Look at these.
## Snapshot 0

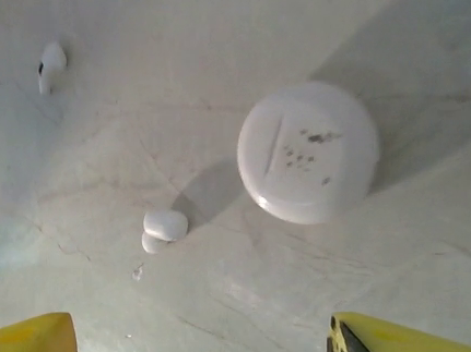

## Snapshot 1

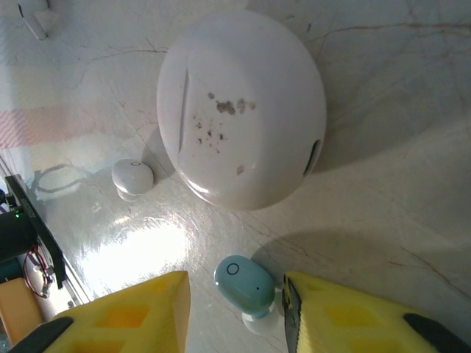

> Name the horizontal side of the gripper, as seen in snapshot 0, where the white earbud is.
left
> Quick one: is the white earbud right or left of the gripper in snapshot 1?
left
